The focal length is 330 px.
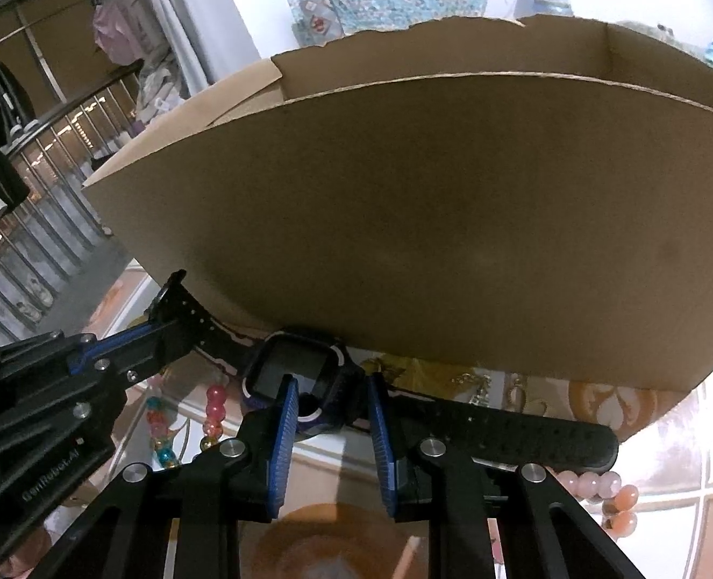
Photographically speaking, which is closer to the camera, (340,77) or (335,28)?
(340,77)

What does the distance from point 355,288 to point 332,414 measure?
53 millimetres

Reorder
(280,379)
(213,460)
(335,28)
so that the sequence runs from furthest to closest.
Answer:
1. (335,28)
2. (280,379)
3. (213,460)

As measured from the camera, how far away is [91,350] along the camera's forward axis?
119 millimetres

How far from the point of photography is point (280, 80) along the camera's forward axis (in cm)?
27.6

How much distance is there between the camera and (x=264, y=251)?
11.7cm

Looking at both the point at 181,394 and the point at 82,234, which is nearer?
the point at 181,394

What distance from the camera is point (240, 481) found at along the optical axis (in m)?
0.071

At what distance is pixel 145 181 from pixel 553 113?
0.132 meters

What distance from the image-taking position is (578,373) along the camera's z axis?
0.109 meters

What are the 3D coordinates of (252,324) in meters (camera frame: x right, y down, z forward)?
(-0.059, 0.020, 0.182)

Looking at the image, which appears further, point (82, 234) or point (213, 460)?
point (82, 234)

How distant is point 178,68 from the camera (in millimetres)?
1423

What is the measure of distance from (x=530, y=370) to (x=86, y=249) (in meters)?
2.630

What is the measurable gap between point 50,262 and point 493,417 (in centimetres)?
257.2

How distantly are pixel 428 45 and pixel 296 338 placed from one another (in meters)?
0.252

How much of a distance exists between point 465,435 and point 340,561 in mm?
68

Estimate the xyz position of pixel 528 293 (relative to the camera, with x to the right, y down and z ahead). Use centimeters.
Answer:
(5.0, 0.1, 8.7)

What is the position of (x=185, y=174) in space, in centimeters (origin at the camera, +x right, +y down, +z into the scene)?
(-5.6, -3.9, 9.5)

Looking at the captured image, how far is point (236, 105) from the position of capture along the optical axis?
0.235m

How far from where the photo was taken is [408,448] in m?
0.087

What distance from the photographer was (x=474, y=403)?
4.78 inches

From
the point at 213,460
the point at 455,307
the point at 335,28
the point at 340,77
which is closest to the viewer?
the point at 213,460
